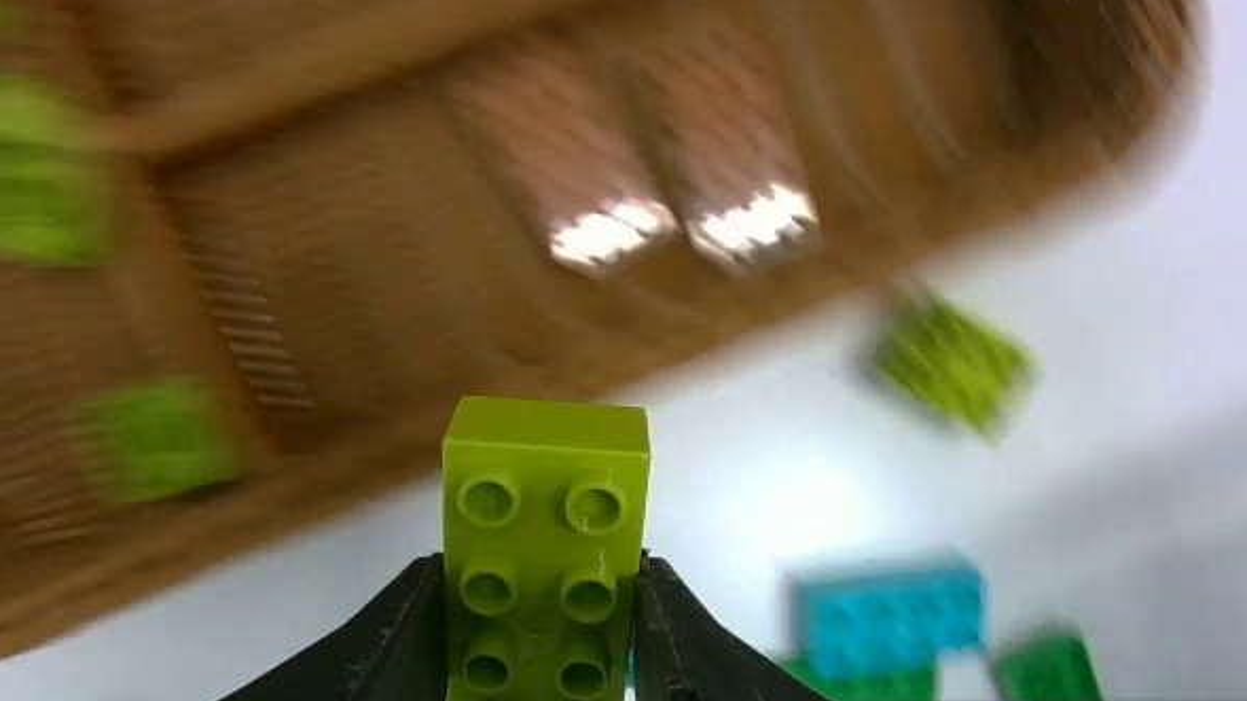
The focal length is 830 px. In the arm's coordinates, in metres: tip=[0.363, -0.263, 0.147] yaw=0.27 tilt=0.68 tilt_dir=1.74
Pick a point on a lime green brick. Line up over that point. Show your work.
Lime green brick: pixel (545, 477)
Going straight down, the gripper lands at: (541, 572)
Gap right in the image: about 0.001 m
Gap up in the image: about 0.022 m
Image right, in the arm's axes = (cos(yaw), sin(yaw)) = (cos(0.27), sin(0.27)) = (0.964, 0.267)
Image up, in the arm's axes = (-sin(yaw), cos(yaw)) = (-0.267, 0.964)
Move = gap right * image right + gap up * image up = 0.001 * (0.964, 0.267) + 0.022 * (-0.267, 0.964) = (-0.005, 0.021) m
New position = tip + move = (0.363, -0.263) + (-0.005, 0.021) = (0.358, -0.242) m
Distance to move = sqrt((-0.005)^2 + 0.021^2) = 0.022 m
Lined up to begin with (within 0.02 m)? 0.022 >= 0.02, so no
